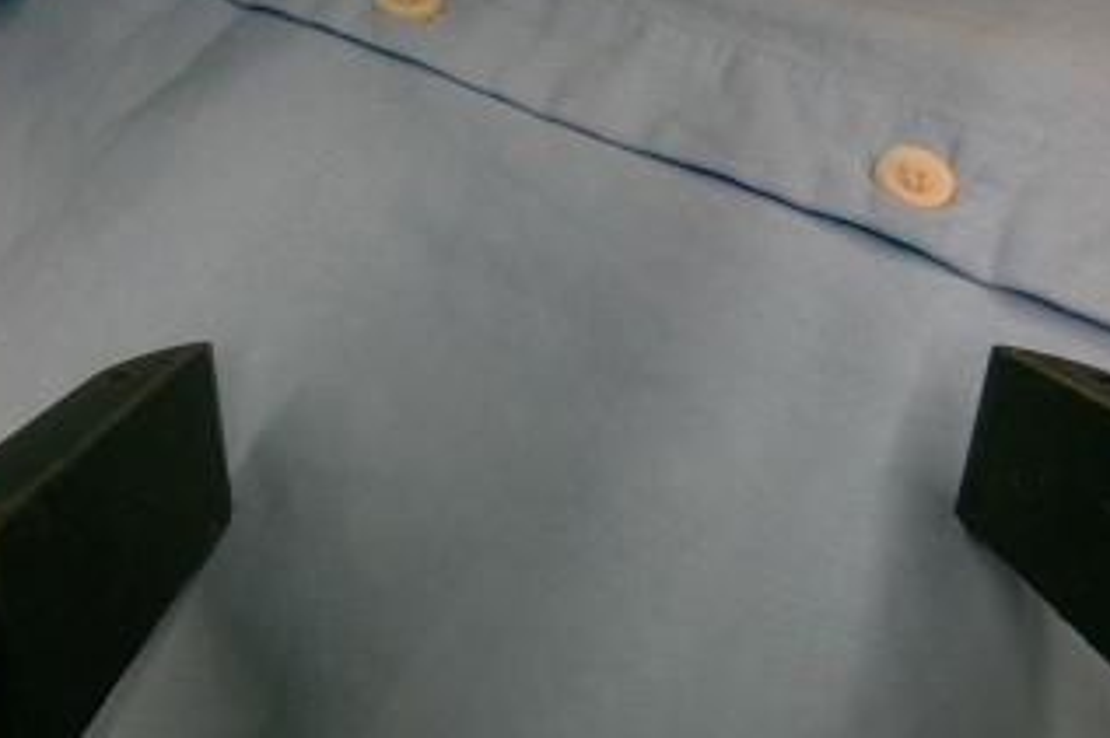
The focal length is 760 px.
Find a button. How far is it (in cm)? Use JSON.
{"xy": [908, 173], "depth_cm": 14.6}
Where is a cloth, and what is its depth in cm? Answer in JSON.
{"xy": [569, 295], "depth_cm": 12.0}
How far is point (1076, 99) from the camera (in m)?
0.168
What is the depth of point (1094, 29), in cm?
18.4
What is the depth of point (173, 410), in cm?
7.6
